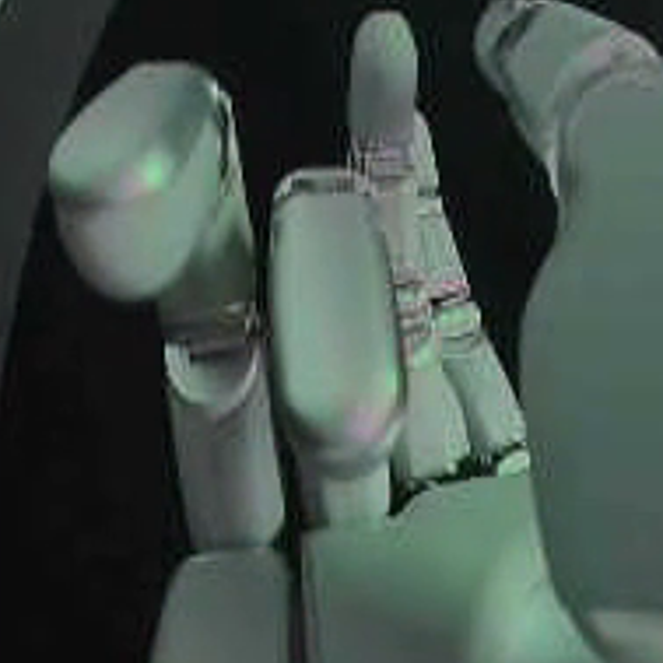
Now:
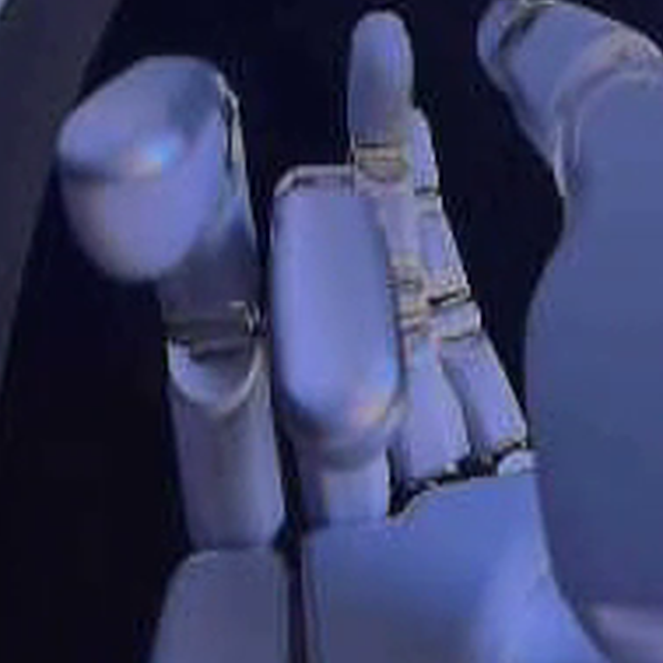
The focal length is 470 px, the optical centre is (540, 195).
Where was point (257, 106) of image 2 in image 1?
[255, 109]
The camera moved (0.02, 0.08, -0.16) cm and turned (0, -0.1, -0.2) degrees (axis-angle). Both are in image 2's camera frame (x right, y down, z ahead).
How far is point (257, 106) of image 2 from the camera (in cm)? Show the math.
Match in image 1: (255, 109)
Lens distortion: too large to triangulate
Depth by eye ≈ 22.2 cm
